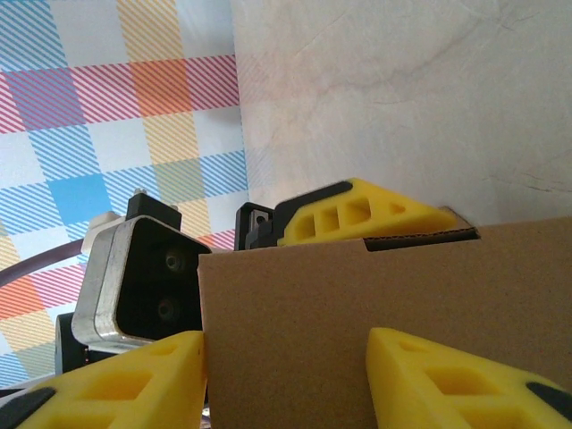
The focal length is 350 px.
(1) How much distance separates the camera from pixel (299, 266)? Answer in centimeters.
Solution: Approx. 10.1 cm.
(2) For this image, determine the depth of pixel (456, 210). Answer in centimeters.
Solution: Approx. 18.8 cm.
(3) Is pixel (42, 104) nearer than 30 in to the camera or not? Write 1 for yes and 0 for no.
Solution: 1
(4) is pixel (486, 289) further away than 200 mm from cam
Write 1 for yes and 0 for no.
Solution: 0
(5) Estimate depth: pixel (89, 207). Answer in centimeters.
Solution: Approx. 63.9 cm.
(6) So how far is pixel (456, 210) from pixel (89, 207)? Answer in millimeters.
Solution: Approx. 634 mm.
